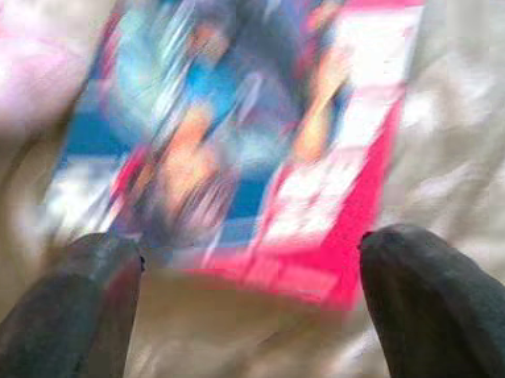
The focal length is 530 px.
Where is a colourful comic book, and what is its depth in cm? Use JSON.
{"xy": [237, 113], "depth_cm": 25.1}
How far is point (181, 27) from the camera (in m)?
0.254
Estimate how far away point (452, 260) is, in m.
0.078
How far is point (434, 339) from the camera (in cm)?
7.4
